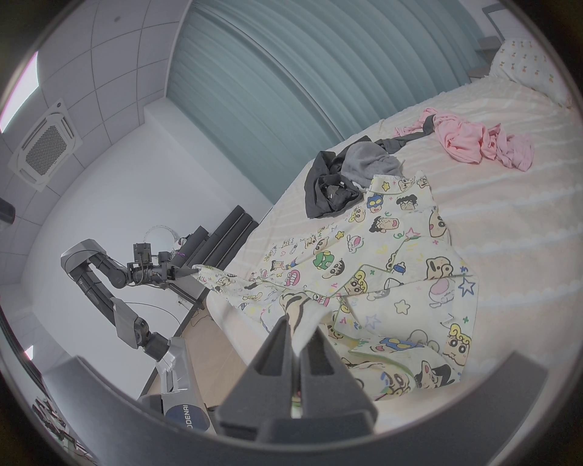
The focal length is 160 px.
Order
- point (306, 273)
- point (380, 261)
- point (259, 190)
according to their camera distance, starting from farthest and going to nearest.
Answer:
1. point (259, 190)
2. point (306, 273)
3. point (380, 261)

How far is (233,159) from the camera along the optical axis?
7.711 feet

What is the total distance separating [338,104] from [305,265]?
1.501m

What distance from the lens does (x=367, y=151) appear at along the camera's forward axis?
42.2 centimetres

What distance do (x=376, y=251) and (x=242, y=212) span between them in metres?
2.412

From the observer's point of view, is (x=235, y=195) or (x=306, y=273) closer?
(x=306, y=273)

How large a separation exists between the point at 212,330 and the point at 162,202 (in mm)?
1903

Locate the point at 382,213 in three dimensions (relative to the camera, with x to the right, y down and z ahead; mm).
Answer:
(196, -43, 309)

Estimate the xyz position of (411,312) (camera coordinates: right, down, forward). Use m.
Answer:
(0.159, 0.105, 0.163)

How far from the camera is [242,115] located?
1.649 m

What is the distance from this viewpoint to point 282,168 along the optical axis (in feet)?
6.912

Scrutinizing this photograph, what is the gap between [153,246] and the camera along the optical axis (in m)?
1.824

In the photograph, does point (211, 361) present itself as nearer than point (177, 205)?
Yes

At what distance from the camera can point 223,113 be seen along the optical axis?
5.594ft

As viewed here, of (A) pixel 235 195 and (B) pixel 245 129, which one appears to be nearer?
(B) pixel 245 129

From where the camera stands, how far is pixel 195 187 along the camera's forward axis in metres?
2.141

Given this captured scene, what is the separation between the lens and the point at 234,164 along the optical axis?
95.43 inches

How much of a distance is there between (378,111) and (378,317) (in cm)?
155.5

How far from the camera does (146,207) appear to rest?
177.2 centimetres

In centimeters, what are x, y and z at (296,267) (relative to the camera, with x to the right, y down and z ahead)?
(1.4, 8.6, 38.9)

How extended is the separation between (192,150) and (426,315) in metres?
2.870

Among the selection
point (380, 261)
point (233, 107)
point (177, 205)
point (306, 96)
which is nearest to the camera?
point (380, 261)

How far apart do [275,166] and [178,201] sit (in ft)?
5.081
